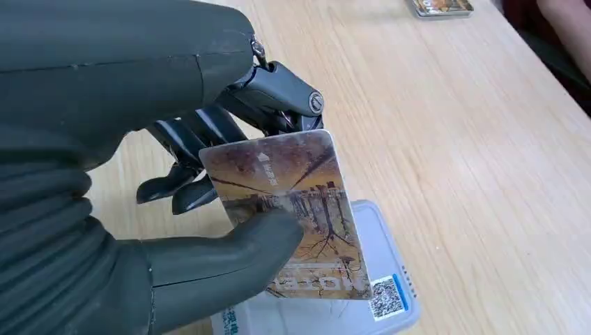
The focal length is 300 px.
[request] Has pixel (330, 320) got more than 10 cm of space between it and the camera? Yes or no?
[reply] yes
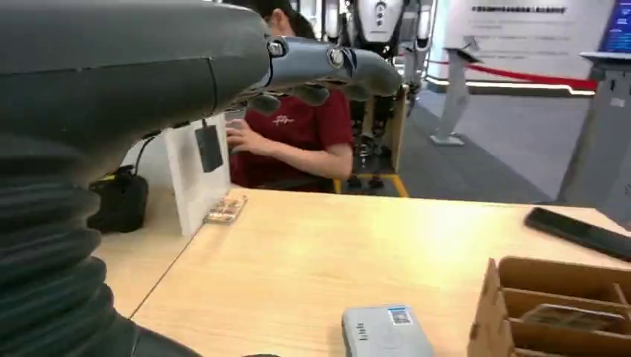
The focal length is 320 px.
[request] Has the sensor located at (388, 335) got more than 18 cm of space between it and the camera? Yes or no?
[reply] yes
